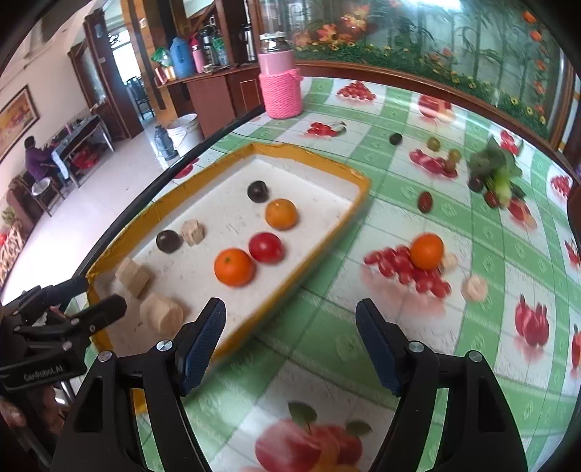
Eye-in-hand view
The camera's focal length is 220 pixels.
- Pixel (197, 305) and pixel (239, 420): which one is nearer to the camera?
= pixel (239, 420)
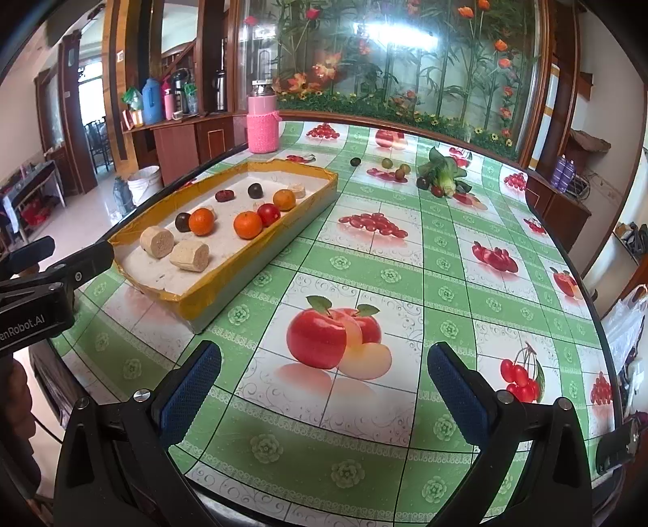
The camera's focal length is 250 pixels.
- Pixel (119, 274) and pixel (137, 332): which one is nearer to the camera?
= pixel (137, 332)
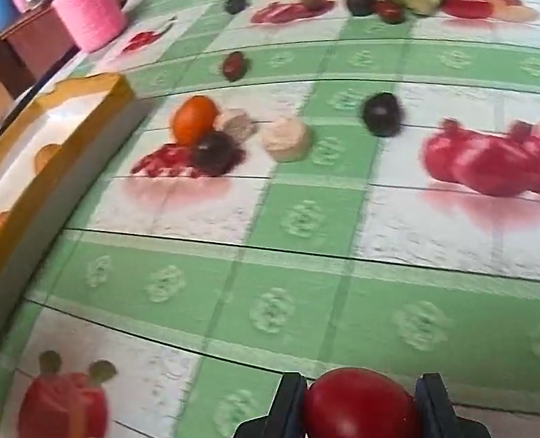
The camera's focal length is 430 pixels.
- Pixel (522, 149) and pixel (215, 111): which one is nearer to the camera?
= pixel (522, 149)
